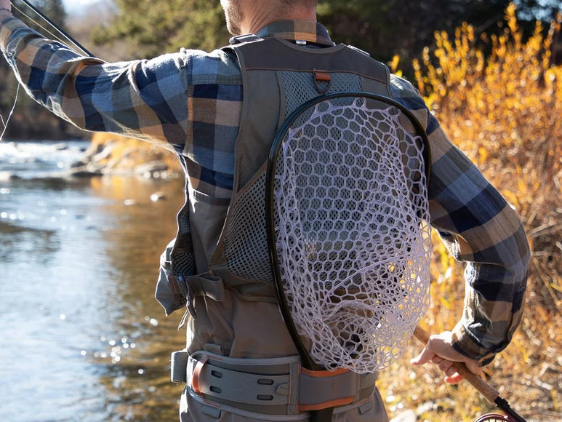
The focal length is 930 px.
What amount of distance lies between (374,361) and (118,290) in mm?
7861

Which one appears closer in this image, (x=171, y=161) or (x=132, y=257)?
(x=132, y=257)

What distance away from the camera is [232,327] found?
1.87m

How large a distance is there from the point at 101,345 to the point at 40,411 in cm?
160

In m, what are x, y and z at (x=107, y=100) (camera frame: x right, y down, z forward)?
(-0.34, -0.22, 1.82)

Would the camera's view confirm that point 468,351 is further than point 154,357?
No

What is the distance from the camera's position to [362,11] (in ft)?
48.7

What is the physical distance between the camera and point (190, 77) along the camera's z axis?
5.86ft

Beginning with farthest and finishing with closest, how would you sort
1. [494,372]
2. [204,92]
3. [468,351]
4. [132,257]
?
[132,257] > [494,372] > [468,351] > [204,92]

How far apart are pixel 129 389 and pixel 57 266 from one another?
15.1ft

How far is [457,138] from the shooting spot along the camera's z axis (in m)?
6.50

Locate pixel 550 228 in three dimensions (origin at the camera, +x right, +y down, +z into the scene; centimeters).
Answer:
(162, 10, 579)

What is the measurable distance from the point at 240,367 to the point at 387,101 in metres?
0.61

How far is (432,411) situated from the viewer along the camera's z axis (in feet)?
18.3

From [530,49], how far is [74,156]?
87.4 feet

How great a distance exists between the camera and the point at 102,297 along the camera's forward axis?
30.2 ft

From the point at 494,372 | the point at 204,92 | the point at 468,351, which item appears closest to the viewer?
the point at 204,92

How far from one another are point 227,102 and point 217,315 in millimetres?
430

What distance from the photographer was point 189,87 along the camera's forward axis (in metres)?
1.78

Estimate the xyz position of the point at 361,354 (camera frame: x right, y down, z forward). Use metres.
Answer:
(0.16, 0.29, 1.90)

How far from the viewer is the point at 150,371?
6869 mm

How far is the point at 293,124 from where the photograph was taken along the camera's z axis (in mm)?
1792

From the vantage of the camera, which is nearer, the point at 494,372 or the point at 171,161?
the point at 494,372
